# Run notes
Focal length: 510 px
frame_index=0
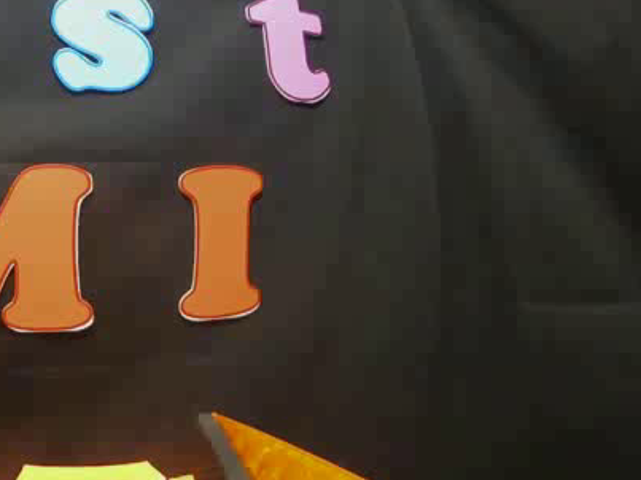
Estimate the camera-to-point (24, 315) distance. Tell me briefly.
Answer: 743 millimeters, roughly.
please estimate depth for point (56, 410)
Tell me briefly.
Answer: Approximately 783 millimeters.
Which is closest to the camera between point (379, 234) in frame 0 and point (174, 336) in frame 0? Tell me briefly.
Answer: Point (174, 336) in frame 0 is closer to the camera.
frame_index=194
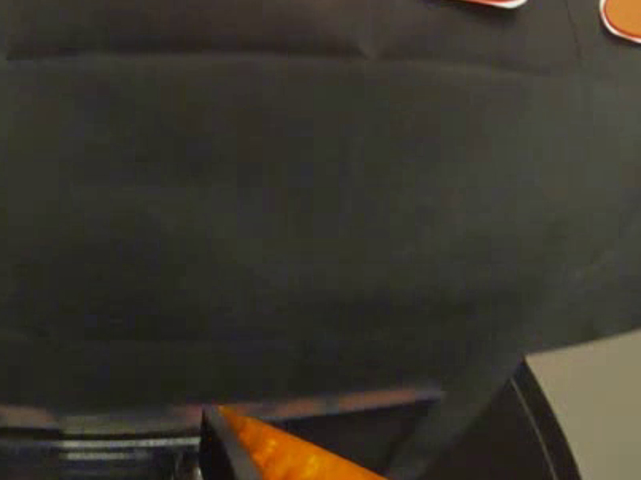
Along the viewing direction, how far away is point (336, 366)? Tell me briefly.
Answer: Point (336, 366) sits about 742 millimeters away.
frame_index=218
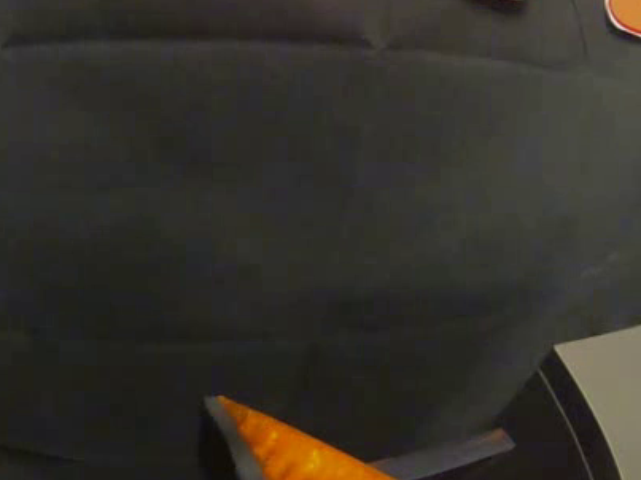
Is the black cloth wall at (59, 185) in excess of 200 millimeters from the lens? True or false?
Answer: true
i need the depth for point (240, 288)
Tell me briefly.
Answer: 586 millimeters.
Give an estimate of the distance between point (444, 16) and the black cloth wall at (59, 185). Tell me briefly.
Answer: Around 438 millimeters.
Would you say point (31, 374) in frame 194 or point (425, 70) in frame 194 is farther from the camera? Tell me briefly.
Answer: That's point (31, 374) in frame 194.
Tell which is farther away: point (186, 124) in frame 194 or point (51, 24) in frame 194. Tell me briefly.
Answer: point (186, 124) in frame 194
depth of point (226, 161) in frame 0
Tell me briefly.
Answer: The depth is 944 millimeters.
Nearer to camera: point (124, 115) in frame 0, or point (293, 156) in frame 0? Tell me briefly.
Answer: Pretty sure it's point (124, 115) in frame 0.
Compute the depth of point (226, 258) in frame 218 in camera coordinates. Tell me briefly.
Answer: Point (226, 258) in frame 218 sits about 554 millimeters away.
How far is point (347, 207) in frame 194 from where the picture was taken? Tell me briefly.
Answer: Point (347, 207) in frame 194 sits about 573 millimeters away.
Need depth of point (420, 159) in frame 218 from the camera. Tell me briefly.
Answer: I'd estimate 552 millimeters.
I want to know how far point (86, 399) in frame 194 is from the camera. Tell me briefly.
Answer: 670 millimeters from the camera.
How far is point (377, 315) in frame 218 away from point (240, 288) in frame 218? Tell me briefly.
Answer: Approximately 202 millimeters.
